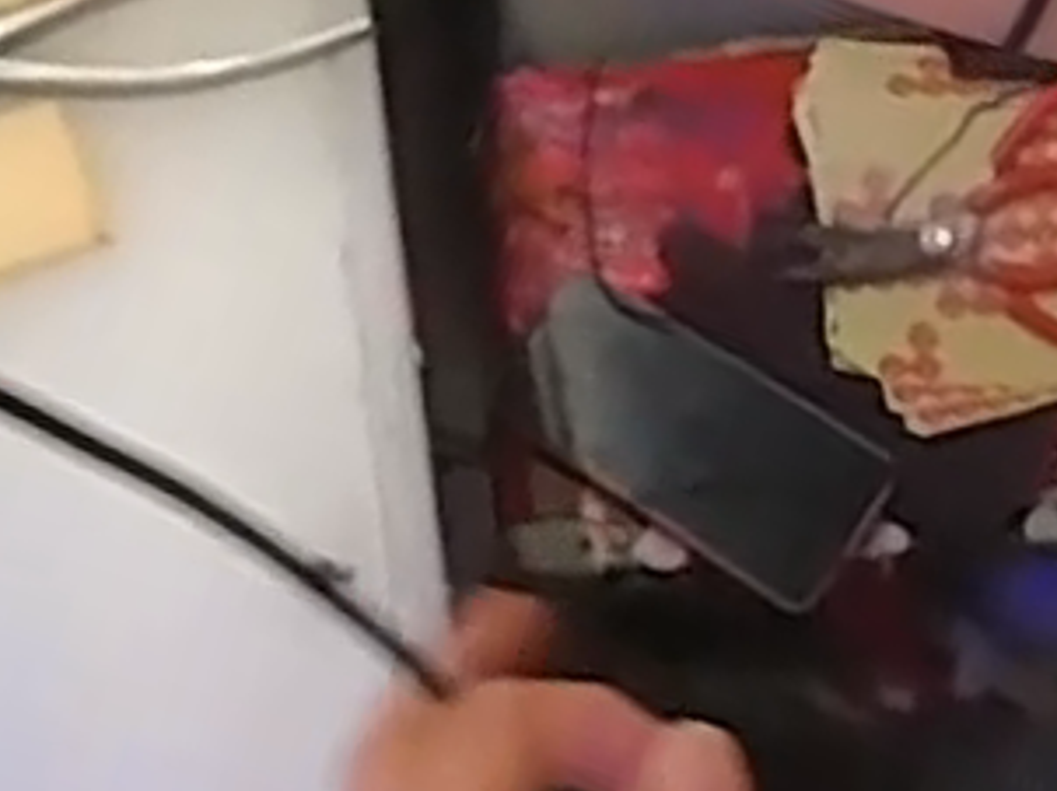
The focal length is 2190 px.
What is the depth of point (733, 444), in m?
0.922
